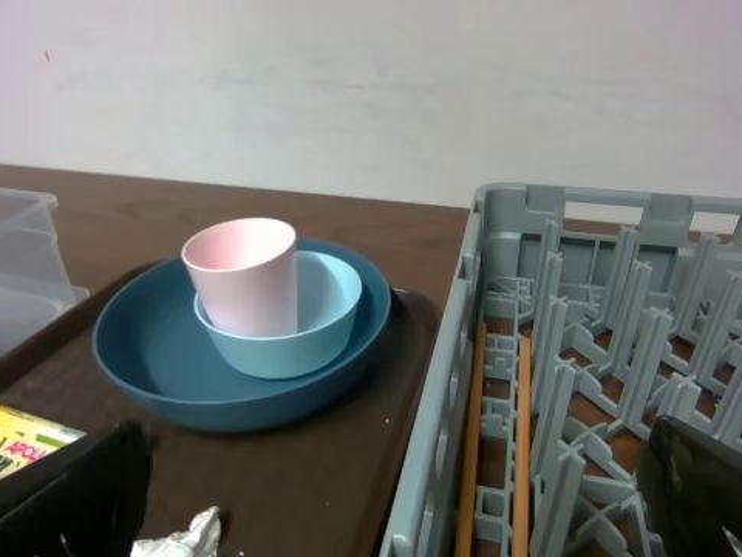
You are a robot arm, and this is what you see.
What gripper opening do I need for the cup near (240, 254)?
I'd estimate 6.5 centimetres.

